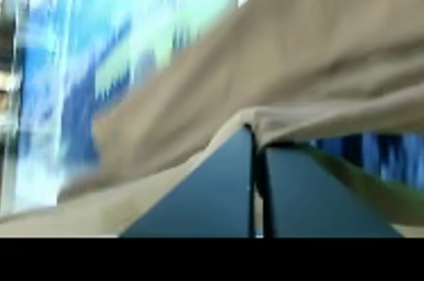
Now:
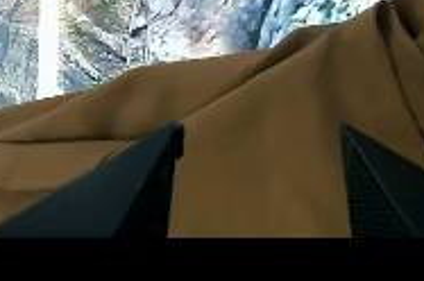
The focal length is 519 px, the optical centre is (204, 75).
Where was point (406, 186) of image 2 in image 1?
on the gripper
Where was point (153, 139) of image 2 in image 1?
on the gripper
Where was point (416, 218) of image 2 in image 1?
on the gripper
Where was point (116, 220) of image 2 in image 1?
on the gripper
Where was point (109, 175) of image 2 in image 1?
on the gripper
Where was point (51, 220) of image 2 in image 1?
on the gripper
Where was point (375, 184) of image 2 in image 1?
on the gripper
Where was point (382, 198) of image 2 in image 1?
on the gripper
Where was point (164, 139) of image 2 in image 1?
on the gripper
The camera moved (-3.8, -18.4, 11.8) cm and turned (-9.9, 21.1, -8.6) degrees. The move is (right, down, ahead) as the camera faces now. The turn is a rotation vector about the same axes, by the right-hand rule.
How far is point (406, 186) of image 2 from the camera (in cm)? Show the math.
Same point in image 1: it moves with the camera, so can't triangulate
Depth: about 11.8 cm
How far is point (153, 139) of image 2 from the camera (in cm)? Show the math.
Same point in image 1: it moves with the camera, so can't triangulate
Depth: about 14.9 cm
